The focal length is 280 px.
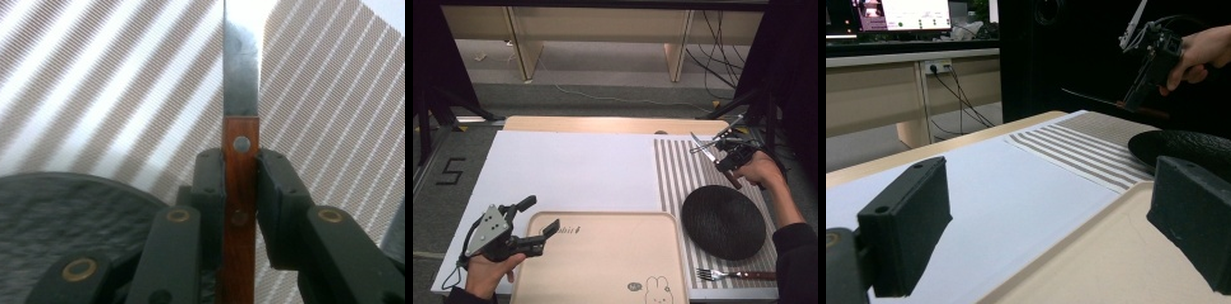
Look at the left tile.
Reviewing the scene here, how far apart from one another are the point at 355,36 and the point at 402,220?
0.14 meters

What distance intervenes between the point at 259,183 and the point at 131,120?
0.354 feet

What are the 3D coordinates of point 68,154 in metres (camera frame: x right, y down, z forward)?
(-0.078, 0.002, 0.164)

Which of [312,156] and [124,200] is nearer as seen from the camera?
[124,200]

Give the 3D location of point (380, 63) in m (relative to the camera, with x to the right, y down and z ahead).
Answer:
(0.129, -0.064, 0.195)

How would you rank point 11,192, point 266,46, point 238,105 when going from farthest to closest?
point 266,46, point 11,192, point 238,105

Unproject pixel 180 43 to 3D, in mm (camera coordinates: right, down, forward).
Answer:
(-14, -69, 176)

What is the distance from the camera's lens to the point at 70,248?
14.9cm

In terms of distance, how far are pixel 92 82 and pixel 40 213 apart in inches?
3.10

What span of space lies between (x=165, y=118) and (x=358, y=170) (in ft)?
0.45

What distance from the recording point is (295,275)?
0.582 ft

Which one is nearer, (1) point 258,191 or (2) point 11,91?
(1) point 258,191

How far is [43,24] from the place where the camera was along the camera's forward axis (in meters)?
0.17

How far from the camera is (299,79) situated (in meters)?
0.19

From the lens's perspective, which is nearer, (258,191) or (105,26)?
(258,191)

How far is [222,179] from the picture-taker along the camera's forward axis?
7.6 cm

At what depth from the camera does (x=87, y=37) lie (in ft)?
0.56

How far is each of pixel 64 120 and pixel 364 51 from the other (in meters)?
0.21

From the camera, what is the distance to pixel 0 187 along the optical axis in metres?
0.14

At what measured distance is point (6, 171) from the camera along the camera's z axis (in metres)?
0.16

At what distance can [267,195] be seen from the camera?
0.08m

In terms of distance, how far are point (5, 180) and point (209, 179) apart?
0.12 metres

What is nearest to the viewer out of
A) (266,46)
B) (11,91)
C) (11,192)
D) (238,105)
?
(238,105)
